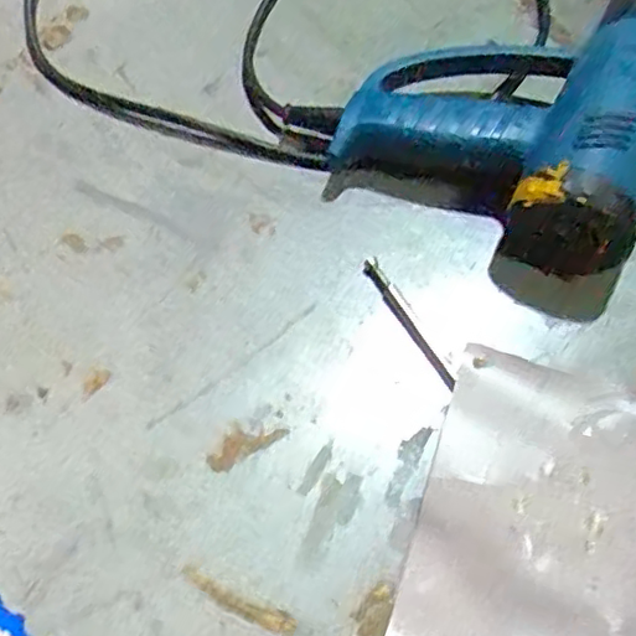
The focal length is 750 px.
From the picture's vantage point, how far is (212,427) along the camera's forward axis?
0.413 m

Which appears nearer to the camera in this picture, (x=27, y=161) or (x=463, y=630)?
(x=463, y=630)

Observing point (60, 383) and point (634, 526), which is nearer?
point (634, 526)

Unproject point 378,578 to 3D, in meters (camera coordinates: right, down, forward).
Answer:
(0.031, 0.131, 0.379)

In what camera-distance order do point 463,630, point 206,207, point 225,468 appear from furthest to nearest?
point 206,207
point 225,468
point 463,630

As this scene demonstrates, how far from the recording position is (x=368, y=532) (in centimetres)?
39.1

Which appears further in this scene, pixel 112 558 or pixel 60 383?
pixel 60 383

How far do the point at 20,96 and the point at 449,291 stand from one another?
0.325 metres

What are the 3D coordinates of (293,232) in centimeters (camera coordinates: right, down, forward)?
(-1.5, -5.3, 46.4)

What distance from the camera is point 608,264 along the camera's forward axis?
42.2 centimetres

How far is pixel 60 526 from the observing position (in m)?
0.390

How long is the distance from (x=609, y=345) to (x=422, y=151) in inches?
6.38

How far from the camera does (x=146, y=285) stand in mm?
453

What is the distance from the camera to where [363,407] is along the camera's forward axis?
41.2 cm

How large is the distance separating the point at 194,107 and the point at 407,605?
0.351 metres

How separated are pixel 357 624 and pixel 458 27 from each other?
1.276 ft

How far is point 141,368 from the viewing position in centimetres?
42.8

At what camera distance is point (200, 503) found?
0.397 m

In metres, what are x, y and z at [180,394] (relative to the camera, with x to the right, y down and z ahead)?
(-0.077, 0.043, 0.420)

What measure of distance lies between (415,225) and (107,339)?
0.198m

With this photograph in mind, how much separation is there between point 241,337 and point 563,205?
0.631 ft

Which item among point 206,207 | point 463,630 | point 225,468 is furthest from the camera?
point 206,207

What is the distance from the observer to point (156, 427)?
0.413 m
